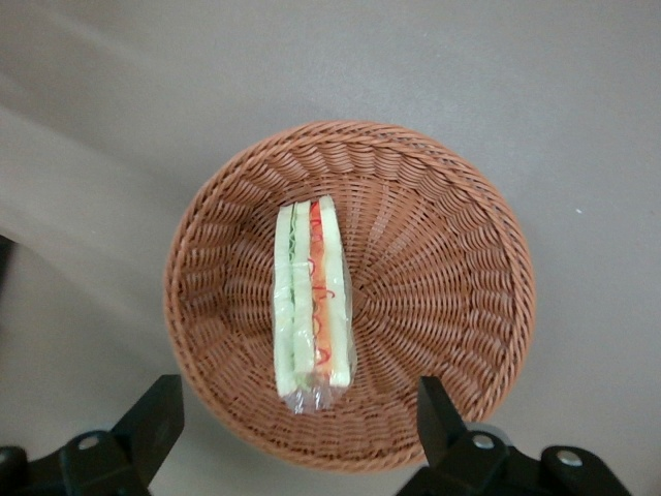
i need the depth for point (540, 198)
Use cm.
The camera is 34.2 centimetres from point (540, 198).
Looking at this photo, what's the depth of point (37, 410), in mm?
Depth: 419 millimetres.
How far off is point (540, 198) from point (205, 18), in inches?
It's about 12.6 inches.
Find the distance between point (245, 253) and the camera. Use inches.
It's about 14.0 inches away.
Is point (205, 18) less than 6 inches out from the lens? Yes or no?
No
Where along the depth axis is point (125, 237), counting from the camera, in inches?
I'd say 14.6 inches.
